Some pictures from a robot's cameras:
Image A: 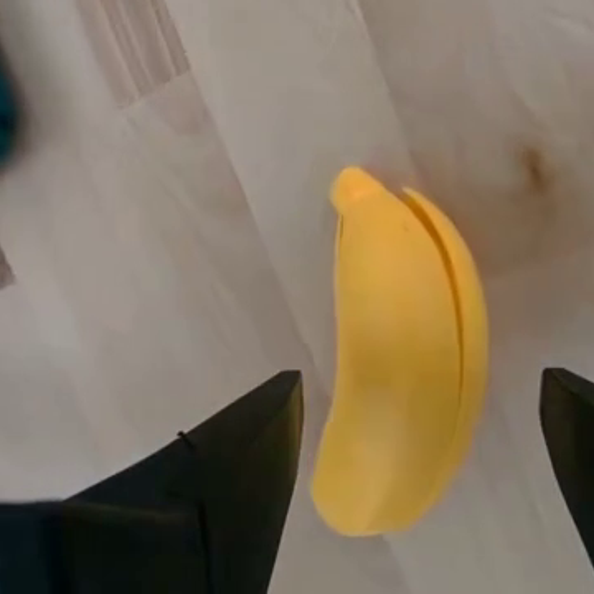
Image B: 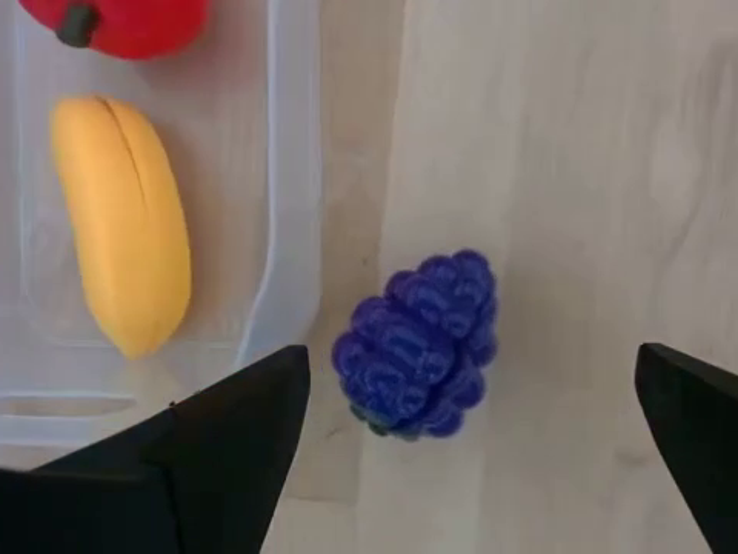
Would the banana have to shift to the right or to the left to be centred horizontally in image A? left
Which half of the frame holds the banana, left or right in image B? left
